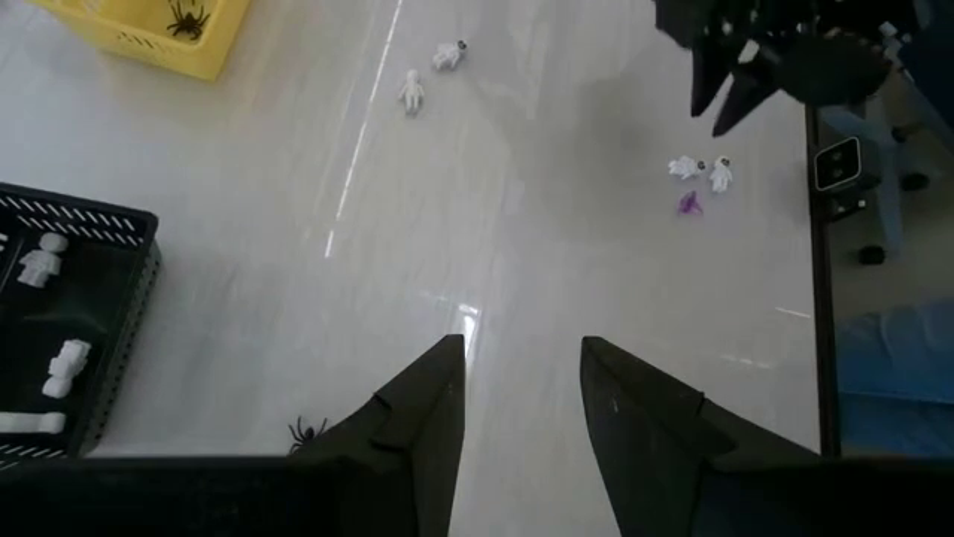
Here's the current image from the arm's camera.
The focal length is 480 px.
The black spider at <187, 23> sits 412 millimeters from the gripper's fingertips.
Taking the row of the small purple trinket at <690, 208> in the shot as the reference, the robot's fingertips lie below it.
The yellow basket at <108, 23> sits 368 millimeters from the gripper's fingertips.
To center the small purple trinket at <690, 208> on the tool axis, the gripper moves 180 millimeters to the right and 39 millimeters down.
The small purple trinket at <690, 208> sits 384 millimeters from the gripper's fingertips.
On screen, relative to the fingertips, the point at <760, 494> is lower.
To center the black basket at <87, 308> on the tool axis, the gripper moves 265 millimeters to the left and 71 millimeters down.
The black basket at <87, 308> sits 331 millimeters from the gripper's fingertips.
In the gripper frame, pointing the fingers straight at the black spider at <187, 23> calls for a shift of 239 millimeters to the left and 111 millimeters up.
